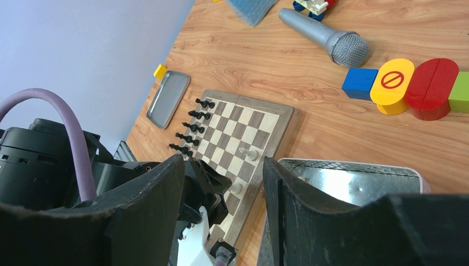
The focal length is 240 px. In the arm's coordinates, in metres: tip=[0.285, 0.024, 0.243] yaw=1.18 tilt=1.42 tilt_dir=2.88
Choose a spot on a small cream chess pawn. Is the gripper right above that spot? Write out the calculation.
Small cream chess pawn: at (251, 153)
Spot straight below the gripper: (347, 210)
Gap right in the picture ≈ -0.131 m
Gap up in the picture ≈ 0.110 m
Picture right, in the arm's axes = (cos(yaw), sin(yaw)) = (cos(1.18), sin(1.18)) = (0.381, 0.925)
Picture up, in the arm's axes = (-sin(yaw), cos(yaw)) = (-0.925, 0.381)
Move = gap right × picture right + gap up × picture up = -0.131 × (0.381, 0.925) + 0.110 × (-0.925, 0.381) = (-0.152, -0.079) m
Target = tip + move = (0.285, 0.024) + (-0.152, -0.079) = (0.133, -0.055) m
Distance to move = √((-0.152)² + (-0.079)²) = 0.171 m
Lined up (within 0.02 m)? 0.171 ≥ 0.02, so no
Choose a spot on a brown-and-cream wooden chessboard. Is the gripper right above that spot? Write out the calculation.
Brown-and-cream wooden chessboard: at (251, 123)
Spot straight below the gripper: (347, 210)
Gap right in the picture ≈ -0.129 m
Gap up in the picture ≈ 0.171 m
Picture right, in the arm's axes = (cos(yaw), sin(yaw)) = (cos(1.18), sin(1.18)) = (0.381, 0.925)
Picture up, in the arm's axes = (-sin(yaw), cos(yaw)) = (-0.925, 0.381)
Move = gap right × picture right + gap up × picture up = -0.129 × (0.381, 0.925) + 0.171 × (-0.925, 0.381) = (-0.207, -0.054) m
Target = tip + move = (0.285, 0.024) + (-0.207, -0.054) = (0.078, -0.030) m
Distance to move = √((-0.207)² + (-0.054)²) = 0.214 m
Lined up (within 0.02 m)? 0.214 ≥ 0.02, so no
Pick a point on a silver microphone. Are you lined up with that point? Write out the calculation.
Silver microphone: at (344, 45)
Spot straight below the gripper: (347, 210)
Gap right in the picture ≈ 0.061 m
Gap up in the picture ≈ 0.211 m
Picture right, in the arm's axes = (cos(yaw), sin(yaw)) = (cos(1.18), sin(1.18)) = (0.381, 0.925)
Picture up, in the arm's axes = (-sin(yaw), cos(yaw)) = (-0.925, 0.381)
Move = gap right × picture right + gap up × picture up = 0.061 × (0.381, 0.925) + 0.211 × (-0.925, 0.381) = (-0.172, 0.137) m
Target = tip + move = (0.285, 0.024) + (-0.172, 0.137) = (0.113, 0.161) m
Distance to move = √((-0.172)² + 0.137²) = 0.220 m
Lined up (within 0.02 m)? 0.220 ≥ 0.02, so no
